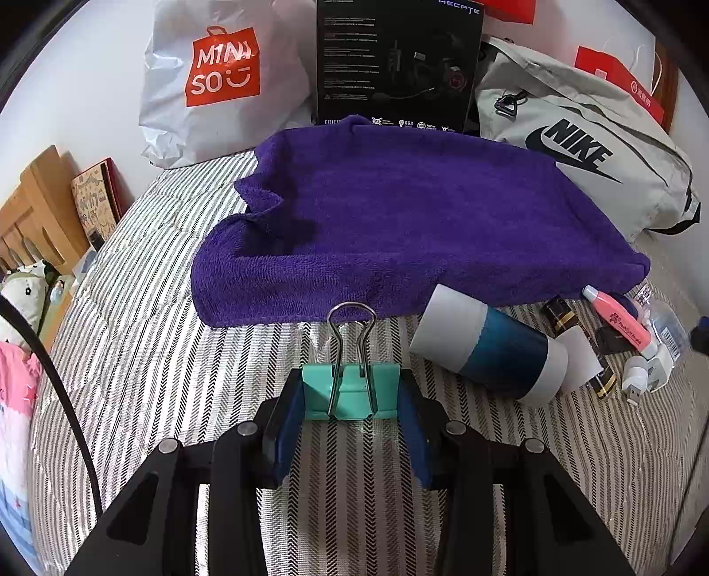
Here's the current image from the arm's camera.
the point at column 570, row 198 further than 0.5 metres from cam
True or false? False
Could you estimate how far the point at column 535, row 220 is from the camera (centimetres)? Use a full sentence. From the lens, the point at column 535, row 220 is about 20.5 centimetres away.
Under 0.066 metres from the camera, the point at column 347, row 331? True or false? False
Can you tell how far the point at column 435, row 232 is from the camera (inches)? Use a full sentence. The distance between the lens and the point at column 435, row 232 is 7.2 inches.
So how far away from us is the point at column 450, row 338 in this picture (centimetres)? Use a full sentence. In this image, the depth of the point at column 450, row 338 is roughly 10.8 centimetres.
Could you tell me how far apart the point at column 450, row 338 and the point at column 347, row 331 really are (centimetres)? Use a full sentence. Taking depth into account, the point at column 450, row 338 and the point at column 347, row 331 are 5.5 centimetres apart.
